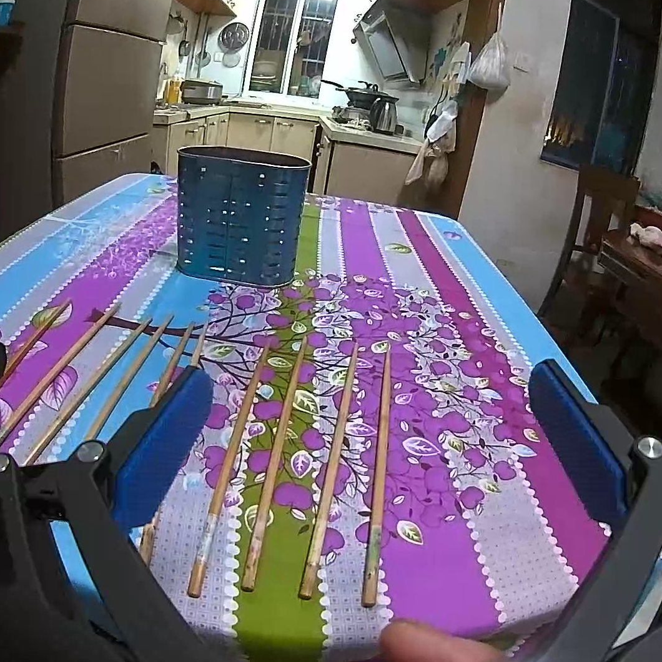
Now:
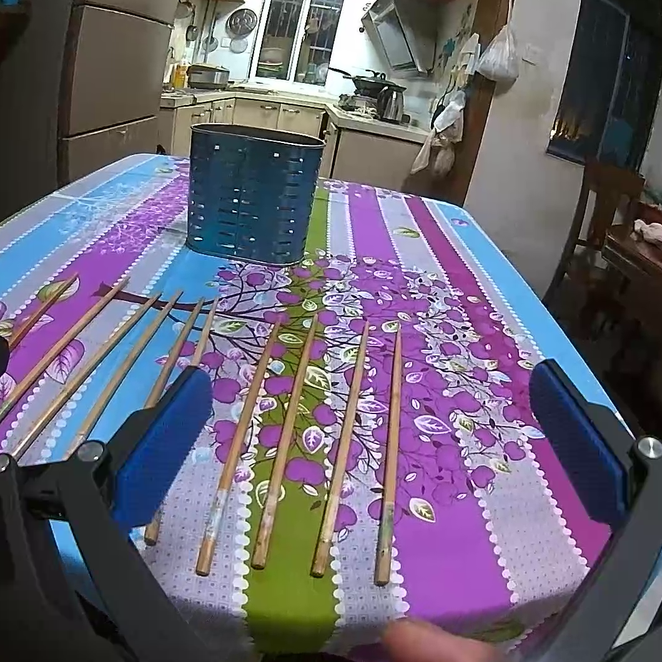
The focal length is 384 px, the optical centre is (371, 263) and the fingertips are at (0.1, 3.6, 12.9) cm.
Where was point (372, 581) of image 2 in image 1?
[360, 602]
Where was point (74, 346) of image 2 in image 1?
[67, 372]
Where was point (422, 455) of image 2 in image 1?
[410, 478]
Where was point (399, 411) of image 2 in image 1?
[387, 434]
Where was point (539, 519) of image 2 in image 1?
[529, 539]
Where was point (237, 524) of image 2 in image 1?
[227, 548]
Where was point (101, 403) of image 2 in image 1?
[94, 430]
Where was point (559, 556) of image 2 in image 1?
[549, 575]
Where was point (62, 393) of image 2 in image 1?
[57, 419]
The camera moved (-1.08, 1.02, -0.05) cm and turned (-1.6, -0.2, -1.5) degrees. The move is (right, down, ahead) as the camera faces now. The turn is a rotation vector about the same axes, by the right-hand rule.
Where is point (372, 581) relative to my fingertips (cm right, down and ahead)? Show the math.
In image 1: (360, 602)
Lens distortion: too large to triangulate
Estimated depth ≈ 15.0 cm
Right of the camera ≈ 0.1 cm
Down from the camera ≈ 16.7 cm
From the fingertips = (right, down, depth) − fingertips = (0.1, 16.7, 15.0) − (0.1, 3.6, 12.9) = (0.0, 13.1, 2.1) cm
Is that point where the fingertips would close? no
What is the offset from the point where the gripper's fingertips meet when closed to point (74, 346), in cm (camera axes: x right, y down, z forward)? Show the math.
In image 1: (67, 372)
Lens distortion: too large to triangulate
Estimated depth ≈ 23.7 cm
Right of the camera ≈ -24.2 cm
Down from the camera ≈ 6.7 cm
From the fingertips = (right, down, depth) − fingertips = (-24.2, 6.7, 23.7) − (0.1, 3.6, 12.9) = (-24.3, 3.1, 10.8) cm
Is that point where the fingertips would close? no
